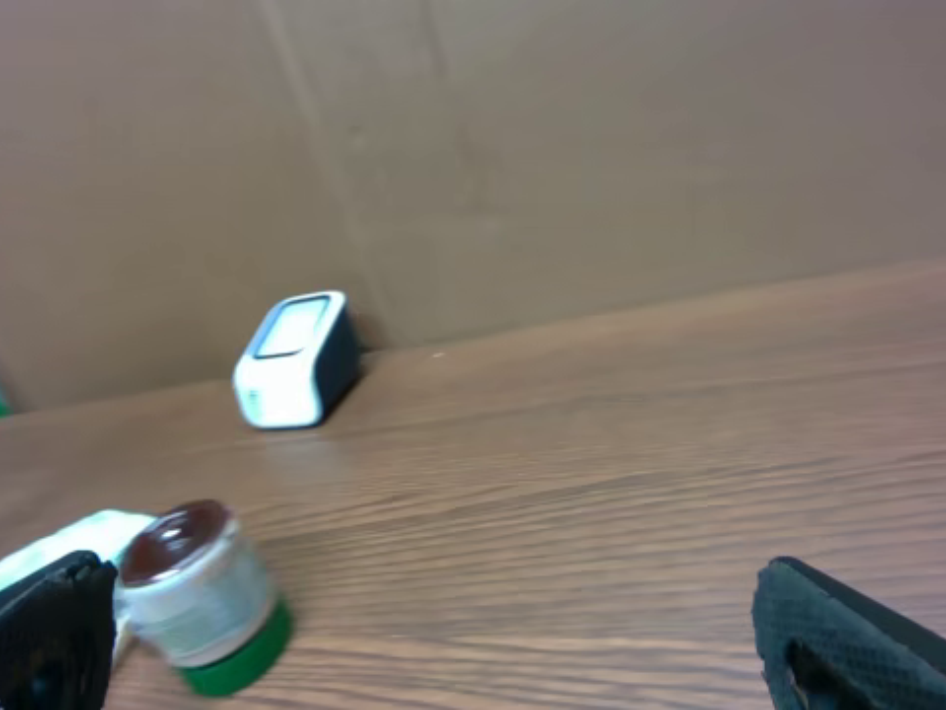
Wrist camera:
Give me the side offset to the green-lidded jar, measured from the fingertips. Use cm. A rough figure will do.
Should be 12 cm to the left.
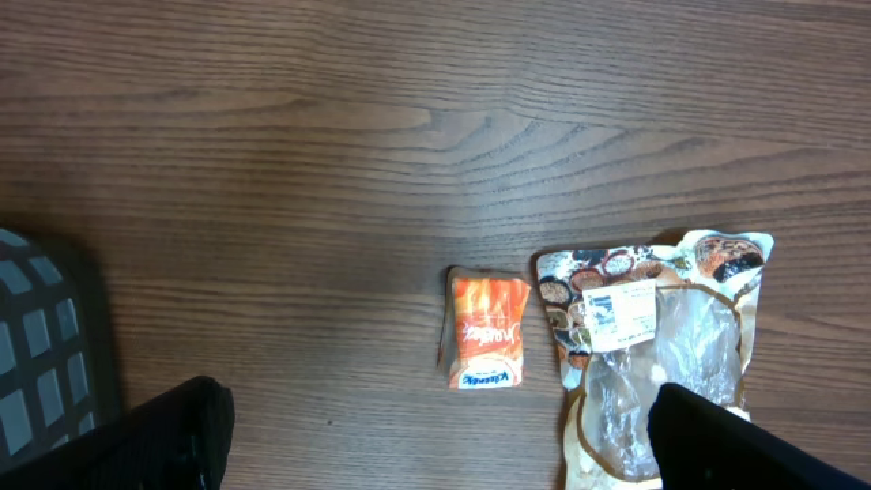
Give me the side offset to the packet at (487, 294), measured from the fingertips. Use cm. A rough figure will do.
Should be 3 cm to the right.
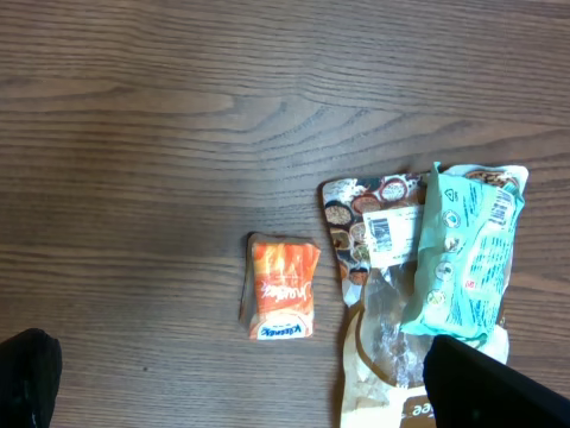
Give me the side offset to the barcode at (378, 225), measured from the fingertips. Use cm. A rough figure will do.
Should be 10 cm to the right.
